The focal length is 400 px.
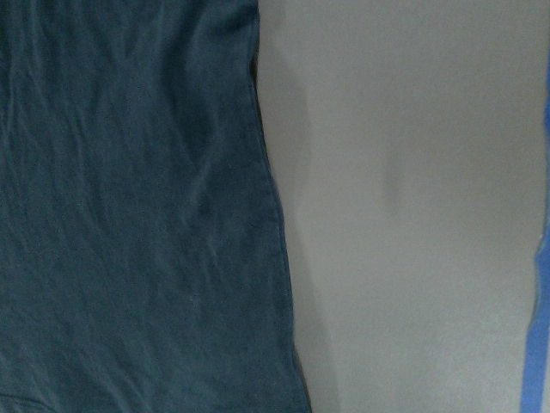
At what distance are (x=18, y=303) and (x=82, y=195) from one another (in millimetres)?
126

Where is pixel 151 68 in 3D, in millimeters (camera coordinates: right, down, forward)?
(-70, -77, 223)

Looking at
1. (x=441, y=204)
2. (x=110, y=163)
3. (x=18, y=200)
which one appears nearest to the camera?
(x=441, y=204)

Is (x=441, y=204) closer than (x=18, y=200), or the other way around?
(x=441, y=204)

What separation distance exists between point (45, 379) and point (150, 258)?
169 millimetres

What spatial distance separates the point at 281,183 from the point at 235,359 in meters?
0.124

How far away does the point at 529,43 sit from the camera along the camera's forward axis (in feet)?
0.546

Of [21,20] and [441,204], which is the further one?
[21,20]

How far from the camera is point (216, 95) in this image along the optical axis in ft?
0.705

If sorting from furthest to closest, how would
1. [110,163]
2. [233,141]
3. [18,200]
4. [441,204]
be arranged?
[18,200] > [110,163] > [233,141] > [441,204]

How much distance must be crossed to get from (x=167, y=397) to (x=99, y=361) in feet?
0.201

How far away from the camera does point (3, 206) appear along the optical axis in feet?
0.949

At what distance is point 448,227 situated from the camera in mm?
197

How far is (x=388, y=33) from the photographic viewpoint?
0.183 metres

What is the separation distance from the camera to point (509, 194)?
18.4cm

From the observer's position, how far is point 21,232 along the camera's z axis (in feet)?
0.954

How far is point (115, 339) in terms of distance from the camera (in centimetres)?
29.2

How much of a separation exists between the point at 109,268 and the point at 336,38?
208mm

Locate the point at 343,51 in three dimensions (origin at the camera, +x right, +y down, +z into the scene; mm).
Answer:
(32, -74, 191)

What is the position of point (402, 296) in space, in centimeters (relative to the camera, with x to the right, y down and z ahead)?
(6.8, 4.9, 21.4)

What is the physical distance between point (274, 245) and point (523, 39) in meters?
0.154

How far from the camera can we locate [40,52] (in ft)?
0.801

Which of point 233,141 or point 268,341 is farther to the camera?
point 268,341
